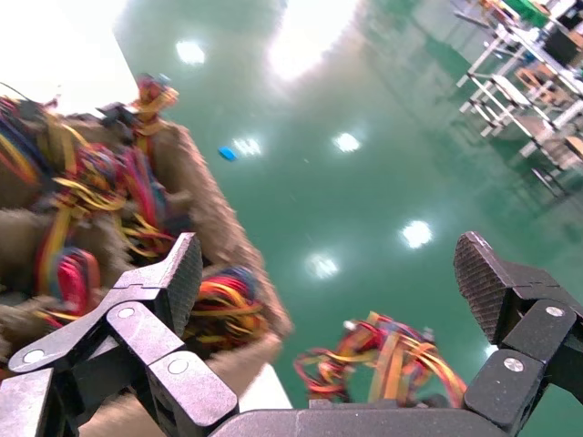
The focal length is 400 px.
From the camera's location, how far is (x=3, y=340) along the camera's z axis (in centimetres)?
26.3

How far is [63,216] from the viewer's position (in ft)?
1.04

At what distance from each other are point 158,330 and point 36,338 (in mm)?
243

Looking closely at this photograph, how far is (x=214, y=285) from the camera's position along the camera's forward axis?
323 mm

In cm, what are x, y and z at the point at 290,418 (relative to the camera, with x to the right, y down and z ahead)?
(0.0, 3.3, 6.5)

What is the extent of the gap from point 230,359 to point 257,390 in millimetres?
306

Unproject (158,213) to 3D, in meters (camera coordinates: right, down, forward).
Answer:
(-0.121, -0.004, 0.362)

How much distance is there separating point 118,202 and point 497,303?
0.953 ft

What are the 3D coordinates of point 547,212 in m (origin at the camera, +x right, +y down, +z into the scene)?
(2.260, -0.052, 3.430)

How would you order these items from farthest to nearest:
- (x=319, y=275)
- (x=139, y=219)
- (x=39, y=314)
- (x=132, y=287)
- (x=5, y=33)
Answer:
(x=319, y=275) > (x=5, y=33) > (x=139, y=219) > (x=39, y=314) > (x=132, y=287)

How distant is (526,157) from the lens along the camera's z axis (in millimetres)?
3913

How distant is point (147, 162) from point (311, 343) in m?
1.41

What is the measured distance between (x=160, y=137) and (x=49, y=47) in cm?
49.5

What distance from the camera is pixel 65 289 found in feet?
0.91

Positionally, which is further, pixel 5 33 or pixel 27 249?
pixel 5 33

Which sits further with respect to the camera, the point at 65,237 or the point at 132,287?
the point at 65,237

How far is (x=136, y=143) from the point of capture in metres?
0.38

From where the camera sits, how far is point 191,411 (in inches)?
2.79

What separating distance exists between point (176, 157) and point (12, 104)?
0.446 feet

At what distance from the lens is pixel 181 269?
0.416ft

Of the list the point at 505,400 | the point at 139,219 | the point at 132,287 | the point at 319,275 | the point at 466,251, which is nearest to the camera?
the point at 505,400

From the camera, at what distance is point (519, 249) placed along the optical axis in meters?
2.85

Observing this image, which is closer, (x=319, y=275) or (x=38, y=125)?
(x=38, y=125)
